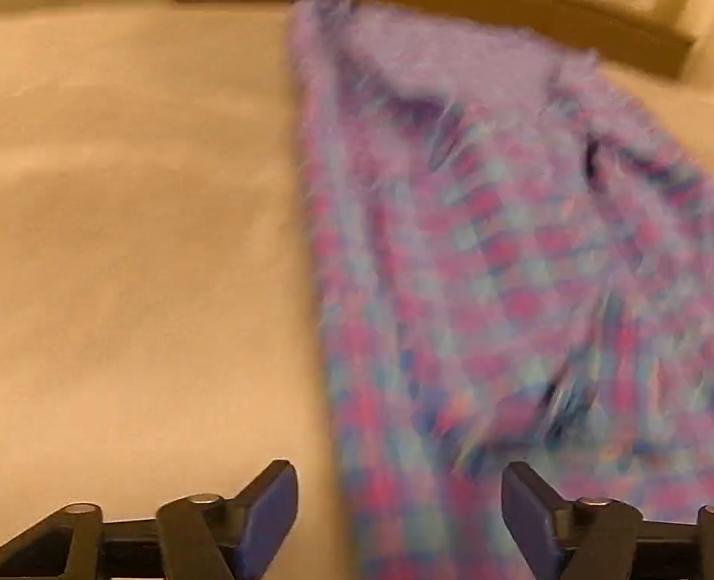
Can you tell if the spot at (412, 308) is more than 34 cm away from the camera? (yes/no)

no

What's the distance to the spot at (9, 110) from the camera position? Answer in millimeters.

303 mm

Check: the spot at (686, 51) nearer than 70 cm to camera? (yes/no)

no

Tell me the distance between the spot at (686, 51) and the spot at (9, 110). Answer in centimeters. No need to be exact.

203 cm

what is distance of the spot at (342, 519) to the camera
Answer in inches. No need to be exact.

6 in

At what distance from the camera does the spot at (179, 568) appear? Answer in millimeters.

73 mm

